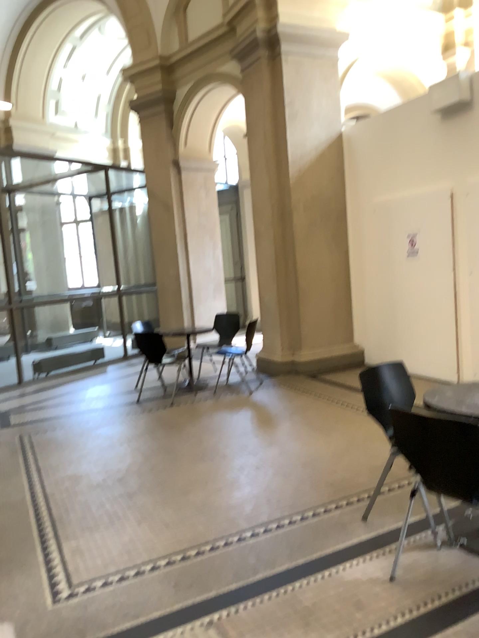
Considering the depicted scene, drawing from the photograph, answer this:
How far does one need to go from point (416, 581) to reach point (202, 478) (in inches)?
66.8

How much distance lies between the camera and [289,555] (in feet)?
8.66

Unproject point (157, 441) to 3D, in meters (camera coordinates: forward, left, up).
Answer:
(4.55, 0.72, -1.07)

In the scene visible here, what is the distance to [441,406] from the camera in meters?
2.56

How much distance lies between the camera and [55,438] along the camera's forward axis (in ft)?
15.7

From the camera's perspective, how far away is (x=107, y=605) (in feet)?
7.77

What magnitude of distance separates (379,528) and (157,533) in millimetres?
1217

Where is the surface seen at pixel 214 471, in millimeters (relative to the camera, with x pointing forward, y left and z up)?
(3799, 186, -1105)

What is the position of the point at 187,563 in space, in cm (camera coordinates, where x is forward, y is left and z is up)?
(266, 27, -124)

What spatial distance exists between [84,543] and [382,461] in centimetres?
206

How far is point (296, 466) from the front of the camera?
12.3 feet

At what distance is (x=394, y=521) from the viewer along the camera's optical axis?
2859 millimetres

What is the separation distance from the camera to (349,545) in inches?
105

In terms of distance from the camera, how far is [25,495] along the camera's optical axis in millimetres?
3613

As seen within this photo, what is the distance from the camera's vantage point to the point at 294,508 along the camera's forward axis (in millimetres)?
3127
